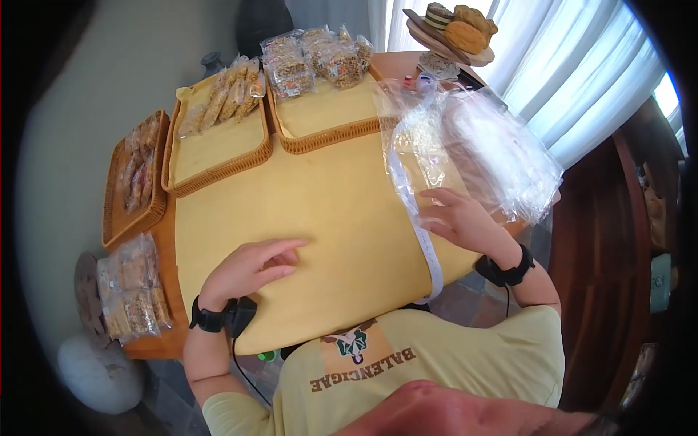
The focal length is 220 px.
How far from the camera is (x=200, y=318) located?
0.209 m

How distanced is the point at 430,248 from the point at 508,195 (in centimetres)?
21.6

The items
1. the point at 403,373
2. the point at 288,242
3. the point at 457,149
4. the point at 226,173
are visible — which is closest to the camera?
the point at 403,373

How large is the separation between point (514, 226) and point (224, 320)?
51.5 cm

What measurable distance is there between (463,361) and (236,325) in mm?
294

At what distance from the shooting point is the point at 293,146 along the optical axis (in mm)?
370

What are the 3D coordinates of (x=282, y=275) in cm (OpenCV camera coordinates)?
(-9.4, 8.2, 27.1)

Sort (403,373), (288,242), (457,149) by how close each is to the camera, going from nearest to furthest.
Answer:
(403,373)
(288,242)
(457,149)

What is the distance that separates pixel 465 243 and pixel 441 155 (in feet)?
0.648

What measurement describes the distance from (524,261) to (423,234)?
17.3cm

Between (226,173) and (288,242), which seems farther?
(226,173)

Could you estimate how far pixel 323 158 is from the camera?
40.5 centimetres

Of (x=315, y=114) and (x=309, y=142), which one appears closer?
(x=309, y=142)

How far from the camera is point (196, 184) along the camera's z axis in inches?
13.62

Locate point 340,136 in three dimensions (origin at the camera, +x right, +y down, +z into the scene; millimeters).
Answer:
(-25, -139, 389)

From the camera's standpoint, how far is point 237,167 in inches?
14.23

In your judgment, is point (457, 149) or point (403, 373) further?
point (457, 149)

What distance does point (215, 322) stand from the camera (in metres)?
0.222

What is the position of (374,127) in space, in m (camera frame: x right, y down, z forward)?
(0.036, -0.156, 0.390)

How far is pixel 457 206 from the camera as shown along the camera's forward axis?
29.2 cm

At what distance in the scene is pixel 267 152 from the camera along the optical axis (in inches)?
14.80

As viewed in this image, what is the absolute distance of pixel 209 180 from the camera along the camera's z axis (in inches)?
14.06

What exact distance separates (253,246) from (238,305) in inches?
3.63
